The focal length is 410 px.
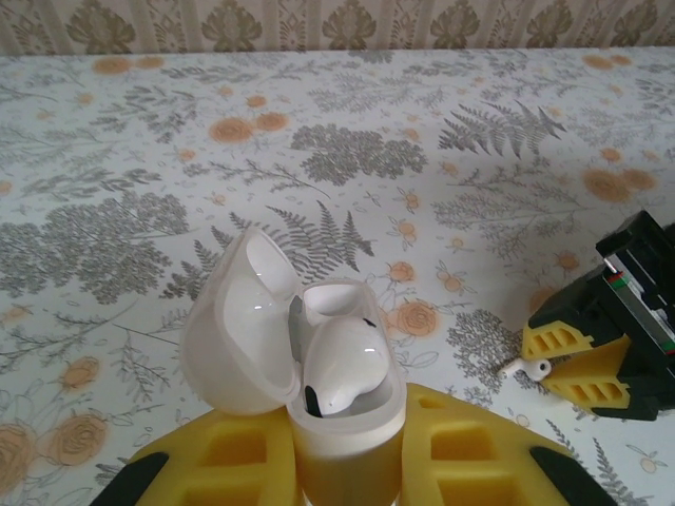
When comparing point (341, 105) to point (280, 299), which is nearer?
point (280, 299)

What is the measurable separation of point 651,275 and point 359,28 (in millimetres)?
446

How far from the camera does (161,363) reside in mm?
255

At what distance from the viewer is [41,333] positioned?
0.853 feet

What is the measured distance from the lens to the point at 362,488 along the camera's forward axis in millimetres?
67

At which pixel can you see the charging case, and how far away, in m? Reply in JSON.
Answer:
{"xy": [237, 337], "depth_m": 0.063}

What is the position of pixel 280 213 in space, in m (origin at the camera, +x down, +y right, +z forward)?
(-0.033, -0.050, 0.339)

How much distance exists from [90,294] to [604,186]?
452 millimetres

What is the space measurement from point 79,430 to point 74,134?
0.918 ft

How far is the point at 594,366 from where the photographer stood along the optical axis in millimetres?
233

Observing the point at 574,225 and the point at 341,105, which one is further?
the point at 341,105

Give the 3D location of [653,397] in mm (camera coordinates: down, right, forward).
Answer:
(70, 152, 198)

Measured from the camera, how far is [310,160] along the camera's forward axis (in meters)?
0.382

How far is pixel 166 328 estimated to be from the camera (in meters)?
0.269

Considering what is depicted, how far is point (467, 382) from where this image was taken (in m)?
0.263

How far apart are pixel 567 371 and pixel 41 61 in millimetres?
583

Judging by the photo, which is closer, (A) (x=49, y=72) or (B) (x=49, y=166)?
(B) (x=49, y=166)

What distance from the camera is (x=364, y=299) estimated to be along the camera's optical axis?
0.310ft
